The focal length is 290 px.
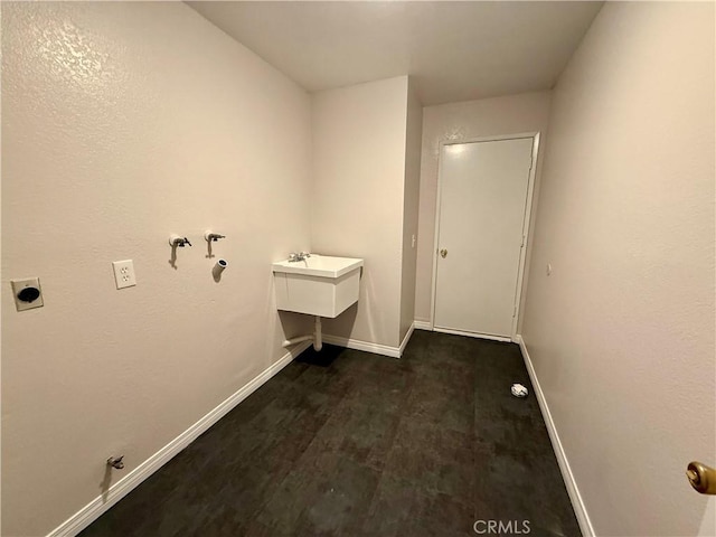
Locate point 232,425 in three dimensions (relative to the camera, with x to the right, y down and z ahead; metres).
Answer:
(-0.81, 1.01, 1.84)

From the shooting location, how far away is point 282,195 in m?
2.32

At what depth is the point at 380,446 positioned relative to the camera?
168cm

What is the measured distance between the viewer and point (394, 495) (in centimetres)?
139

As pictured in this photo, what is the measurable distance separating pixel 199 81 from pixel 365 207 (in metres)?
1.43

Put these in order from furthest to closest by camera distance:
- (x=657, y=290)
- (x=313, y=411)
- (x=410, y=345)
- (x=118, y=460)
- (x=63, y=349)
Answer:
1. (x=410, y=345)
2. (x=313, y=411)
3. (x=118, y=460)
4. (x=63, y=349)
5. (x=657, y=290)

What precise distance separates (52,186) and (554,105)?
324 cm

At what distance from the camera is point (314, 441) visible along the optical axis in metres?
1.72

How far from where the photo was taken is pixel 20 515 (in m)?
1.05

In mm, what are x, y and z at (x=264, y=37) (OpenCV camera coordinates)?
(-571, -1412, 1750)

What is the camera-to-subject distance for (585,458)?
50.6 inches

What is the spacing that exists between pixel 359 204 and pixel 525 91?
1757mm

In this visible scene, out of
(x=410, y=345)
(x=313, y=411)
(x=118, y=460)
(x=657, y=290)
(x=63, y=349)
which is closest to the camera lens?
(x=657, y=290)

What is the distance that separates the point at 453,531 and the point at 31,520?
65.5 inches

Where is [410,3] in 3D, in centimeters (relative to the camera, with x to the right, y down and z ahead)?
(26, -135, 146)

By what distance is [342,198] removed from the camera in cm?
261

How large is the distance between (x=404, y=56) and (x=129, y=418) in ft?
8.69

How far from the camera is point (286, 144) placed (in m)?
2.31

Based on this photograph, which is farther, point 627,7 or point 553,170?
point 553,170

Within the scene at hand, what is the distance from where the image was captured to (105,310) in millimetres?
1252

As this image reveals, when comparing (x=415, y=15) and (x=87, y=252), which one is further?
(x=415, y=15)

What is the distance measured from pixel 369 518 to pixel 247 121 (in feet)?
7.66
